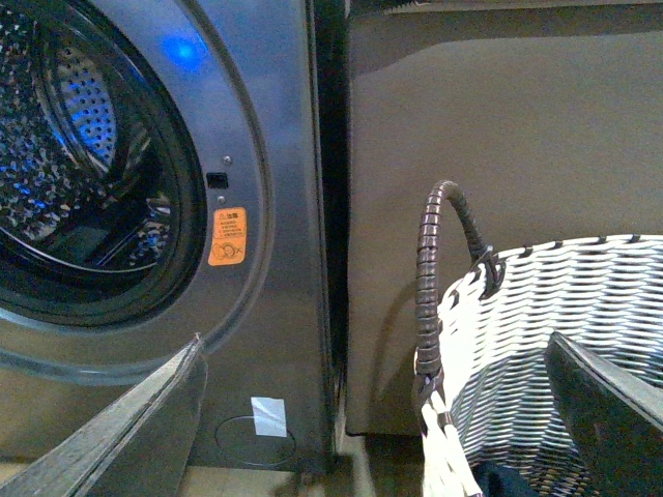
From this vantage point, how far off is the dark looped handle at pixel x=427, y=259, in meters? 0.202 m.
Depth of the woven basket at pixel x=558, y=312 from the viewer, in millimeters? 371 mm.
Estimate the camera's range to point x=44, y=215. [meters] 0.722 m.
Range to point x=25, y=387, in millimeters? 517 mm.
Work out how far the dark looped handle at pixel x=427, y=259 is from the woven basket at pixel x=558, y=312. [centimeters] 23.7 cm.
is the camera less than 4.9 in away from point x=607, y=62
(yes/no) No.
